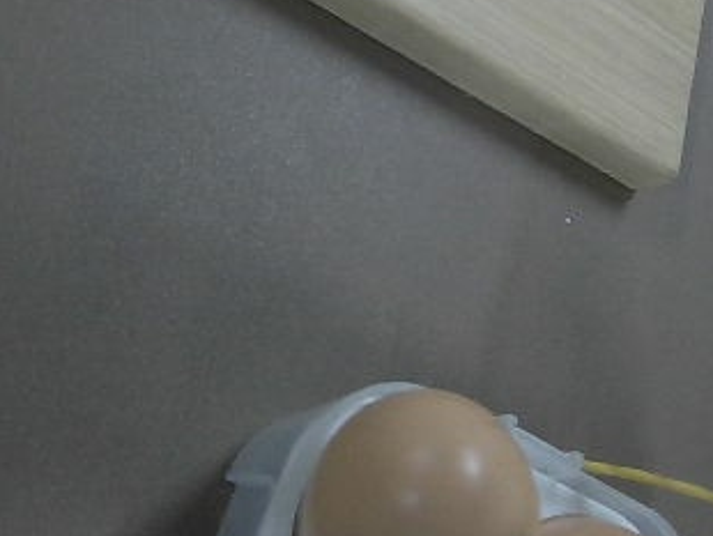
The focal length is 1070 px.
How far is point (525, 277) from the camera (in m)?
0.28
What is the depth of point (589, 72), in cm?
28.8
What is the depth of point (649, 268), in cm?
30.4
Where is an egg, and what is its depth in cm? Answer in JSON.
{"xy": [419, 509], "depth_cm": 17.7}
